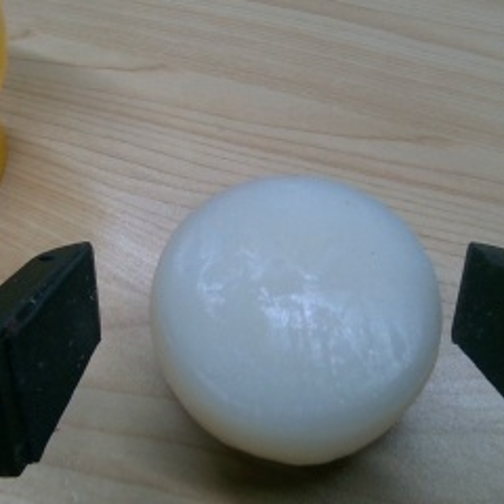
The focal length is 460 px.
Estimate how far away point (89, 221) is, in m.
0.15
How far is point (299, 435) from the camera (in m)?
0.09
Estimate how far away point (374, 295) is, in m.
0.10
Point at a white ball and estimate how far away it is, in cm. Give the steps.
Location: (297, 307)
Endpoints: (152, 320), (439, 320)
Size in pixels = 439 - 152 = 287 px
Actual size ≈ 6.2 cm
Depth = focal length * actual size / size in pixels = 460 * 6.2 / 287 = 9.9 cm
